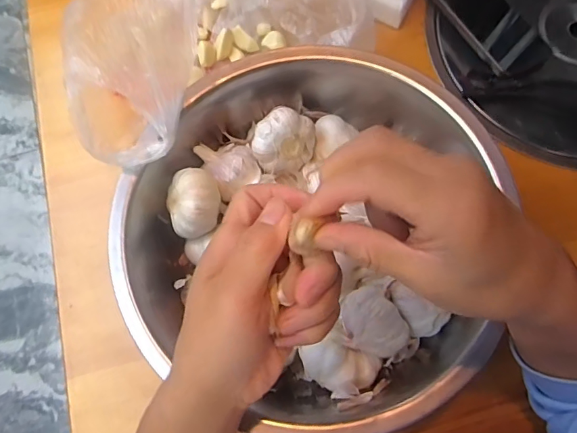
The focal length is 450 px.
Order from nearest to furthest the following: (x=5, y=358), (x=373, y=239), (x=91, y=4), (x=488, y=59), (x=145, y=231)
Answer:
(x=373, y=239)
(x=145, y=231)
(x=91, y=4)
(x=488, y=59)
(x=5, y=358)

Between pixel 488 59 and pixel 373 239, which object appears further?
pixel 488 59

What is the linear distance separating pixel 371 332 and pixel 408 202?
6.66 inches

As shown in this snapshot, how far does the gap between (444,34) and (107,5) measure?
356 millimetres

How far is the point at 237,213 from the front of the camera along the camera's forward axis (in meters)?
0.249

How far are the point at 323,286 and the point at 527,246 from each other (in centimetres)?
9.8

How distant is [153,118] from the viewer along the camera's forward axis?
34.3 centimetres

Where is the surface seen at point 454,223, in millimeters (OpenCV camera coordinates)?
(68, 3, 183)

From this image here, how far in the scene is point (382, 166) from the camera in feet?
0.635

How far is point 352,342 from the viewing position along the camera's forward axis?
342 mm

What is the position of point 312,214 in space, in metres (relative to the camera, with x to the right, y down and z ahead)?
(0.011, -0.001, 0.213)

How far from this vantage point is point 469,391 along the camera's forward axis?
395 millimetres

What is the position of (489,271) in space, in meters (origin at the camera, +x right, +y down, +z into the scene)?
(0.088, 0.024, 0.194)

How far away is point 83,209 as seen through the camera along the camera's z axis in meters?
0.477

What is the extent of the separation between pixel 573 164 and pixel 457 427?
28.1 cm

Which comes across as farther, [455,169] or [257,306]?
[257,306]

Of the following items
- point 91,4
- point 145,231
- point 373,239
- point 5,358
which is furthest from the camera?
point 5,358

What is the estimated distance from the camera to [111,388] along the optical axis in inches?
15.99

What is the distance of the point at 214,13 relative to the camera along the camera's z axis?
0.514 meters

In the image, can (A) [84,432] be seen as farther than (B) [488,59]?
No

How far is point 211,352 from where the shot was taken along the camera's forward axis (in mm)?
218

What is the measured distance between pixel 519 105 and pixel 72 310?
0.489 m

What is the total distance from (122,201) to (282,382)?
203 mm
